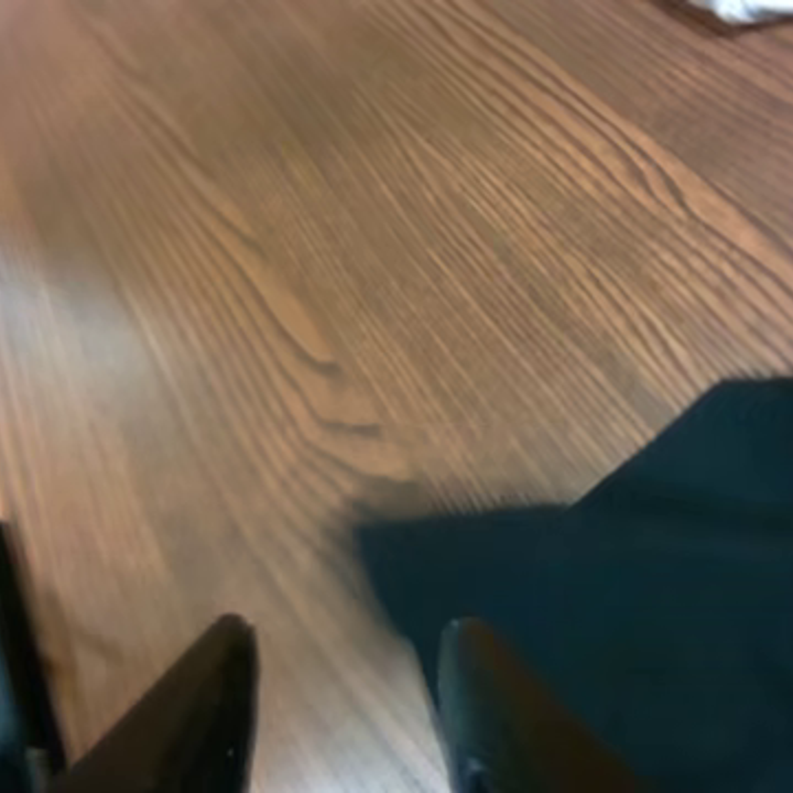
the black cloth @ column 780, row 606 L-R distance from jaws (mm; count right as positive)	137
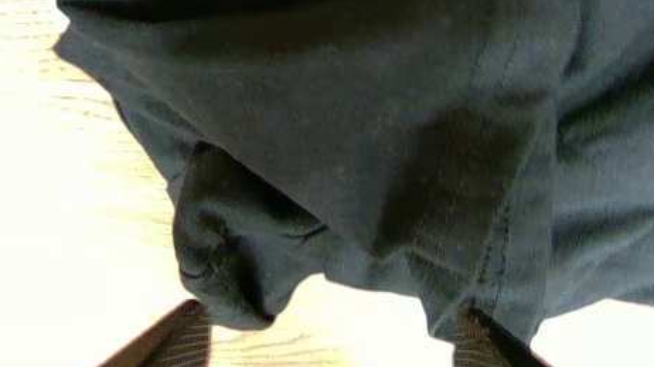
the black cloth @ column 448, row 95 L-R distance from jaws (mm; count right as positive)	34
